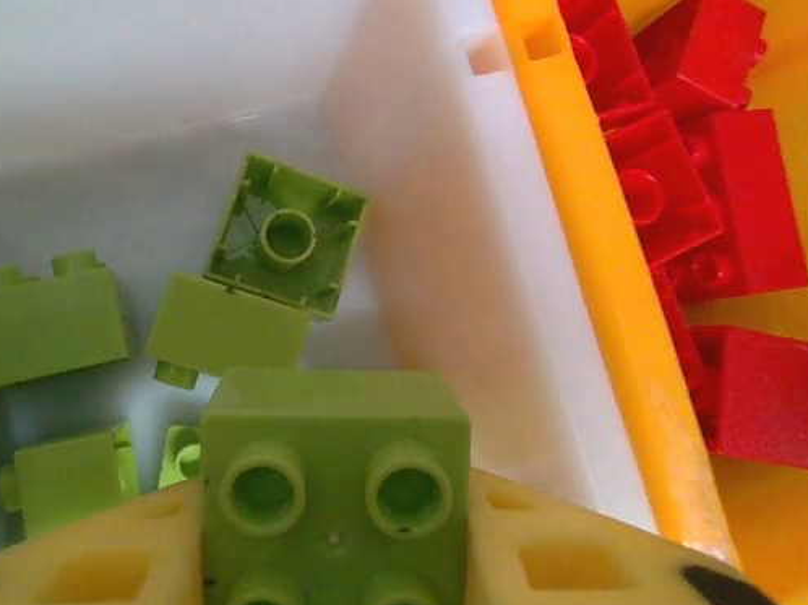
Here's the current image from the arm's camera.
(1) which way should the gripper go, right or left, to give the white bin located at column 23, row 93 more room?
Solution: right
(2) Which sideways direction, as seen in the image, moves the gripper toward the red lego located at column 700, row 49?
Solution: right
(3) one word, left or right: which side of the red lego located at column 700, row 49 is the green brick located at column 336, row 524 on in the picture?
Solution: left
(4) Would the fingertips move past the white bin located at column 23, row 93 with the gripper advancing 0.02 m?
Solution: no
(5) fingertips short of the red lego located at column 700, row 49 after moving the gripper 0.2 m forward?
Solution: no
(6) With respect to the image's vertical axis, is the red lego located at column 700, row 49 displaced down or up from the green brick located at column 336, row 524?
Solution: up
